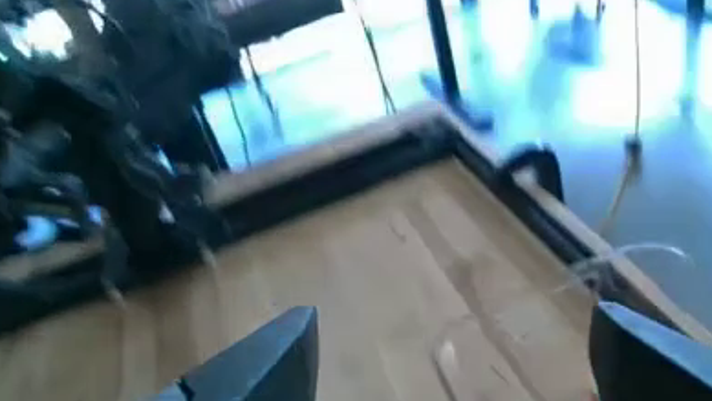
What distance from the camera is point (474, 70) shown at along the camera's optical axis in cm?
313.0

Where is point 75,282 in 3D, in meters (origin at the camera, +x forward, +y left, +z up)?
(0.677, 0.309, -0.092)

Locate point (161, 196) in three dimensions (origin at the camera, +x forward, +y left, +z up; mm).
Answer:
(664, 209, 3)

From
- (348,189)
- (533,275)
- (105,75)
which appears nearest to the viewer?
(533,275)

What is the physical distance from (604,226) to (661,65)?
48.67 inches

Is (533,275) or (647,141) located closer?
(533,275)

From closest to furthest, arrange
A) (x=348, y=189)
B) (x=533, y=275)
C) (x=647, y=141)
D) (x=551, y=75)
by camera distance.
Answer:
(x=533, y=275), (x=348, y=189), (x=647, y=141), (x=551, y=75)

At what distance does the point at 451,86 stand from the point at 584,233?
7.979 ft

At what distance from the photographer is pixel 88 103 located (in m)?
0.582

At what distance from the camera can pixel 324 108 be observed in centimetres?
302.1

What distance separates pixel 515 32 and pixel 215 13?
2763 mm

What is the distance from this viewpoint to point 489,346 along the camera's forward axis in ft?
1.529

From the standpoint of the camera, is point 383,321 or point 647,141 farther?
point 647,141

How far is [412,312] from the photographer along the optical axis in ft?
1.717

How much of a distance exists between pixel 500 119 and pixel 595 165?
1.904 feet

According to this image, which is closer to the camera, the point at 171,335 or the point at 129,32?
the point at 171,335

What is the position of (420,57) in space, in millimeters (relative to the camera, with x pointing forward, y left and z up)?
(3299, -363, 787)

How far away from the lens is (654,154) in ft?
6.824

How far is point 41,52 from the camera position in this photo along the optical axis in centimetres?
57.9

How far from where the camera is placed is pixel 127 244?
26.67 inches

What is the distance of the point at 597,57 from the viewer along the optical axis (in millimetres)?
2871

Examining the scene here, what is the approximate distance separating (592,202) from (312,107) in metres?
1.593

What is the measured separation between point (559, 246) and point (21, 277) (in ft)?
2.108
